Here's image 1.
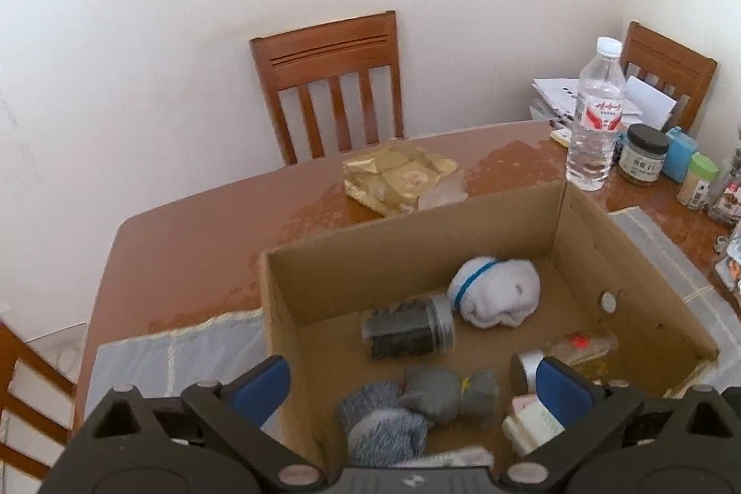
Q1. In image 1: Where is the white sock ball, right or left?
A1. right

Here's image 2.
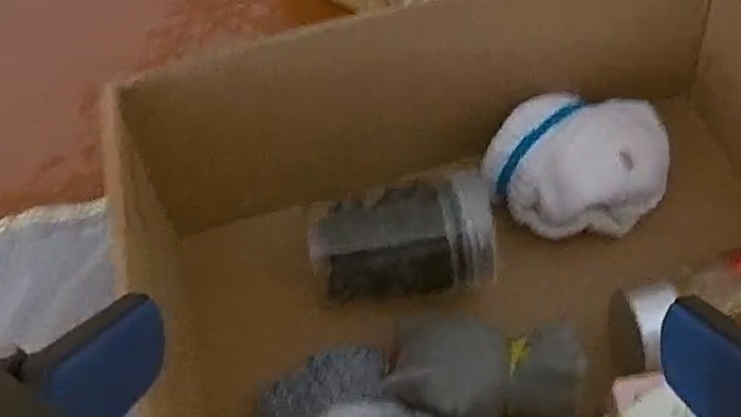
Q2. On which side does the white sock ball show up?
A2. right

